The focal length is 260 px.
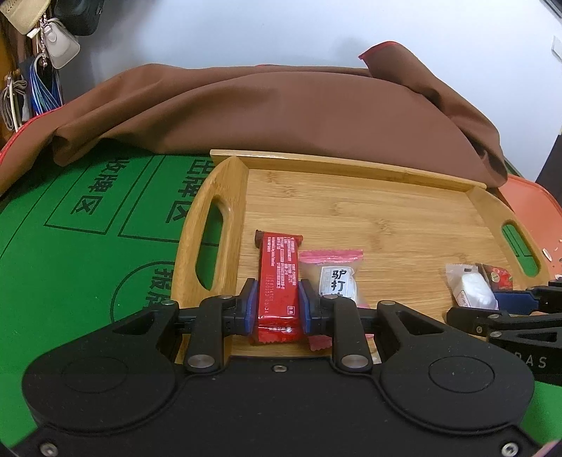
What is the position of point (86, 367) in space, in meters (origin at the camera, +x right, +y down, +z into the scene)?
(-0.050, 0.038, 0.046)

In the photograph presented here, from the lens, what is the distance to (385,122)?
1.068 ft

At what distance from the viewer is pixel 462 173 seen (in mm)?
310

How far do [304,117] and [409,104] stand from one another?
213 millimetres

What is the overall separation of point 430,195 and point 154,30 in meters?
0.87

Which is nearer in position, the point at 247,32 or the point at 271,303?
the point at 271,303

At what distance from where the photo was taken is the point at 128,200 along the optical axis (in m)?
0.24

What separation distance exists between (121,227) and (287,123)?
20.9cm

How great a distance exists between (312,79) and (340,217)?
0.679ft

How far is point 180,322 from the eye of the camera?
91 millimetres

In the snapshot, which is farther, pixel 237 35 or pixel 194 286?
pixel 237 35

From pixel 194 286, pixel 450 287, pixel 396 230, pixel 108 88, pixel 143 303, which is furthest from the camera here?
pixel 108 88

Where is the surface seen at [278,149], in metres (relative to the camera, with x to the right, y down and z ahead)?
(-0.002, -0.082, 0.289)

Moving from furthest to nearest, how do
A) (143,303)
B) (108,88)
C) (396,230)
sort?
1. (108,88)
2. (396,230)
3. (143,303)

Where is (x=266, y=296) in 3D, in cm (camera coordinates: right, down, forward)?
(-0.8, 4.5, 15.5)

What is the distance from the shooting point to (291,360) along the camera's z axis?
6.2cm

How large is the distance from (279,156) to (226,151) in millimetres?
57

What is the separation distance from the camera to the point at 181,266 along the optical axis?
5.70 inches

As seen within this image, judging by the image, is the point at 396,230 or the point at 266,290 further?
the point at 396,230

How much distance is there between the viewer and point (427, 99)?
42.2 centimetres

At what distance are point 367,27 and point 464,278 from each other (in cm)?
75.6

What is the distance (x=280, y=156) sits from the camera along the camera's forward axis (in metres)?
0.27

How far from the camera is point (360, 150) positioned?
295 millimetres
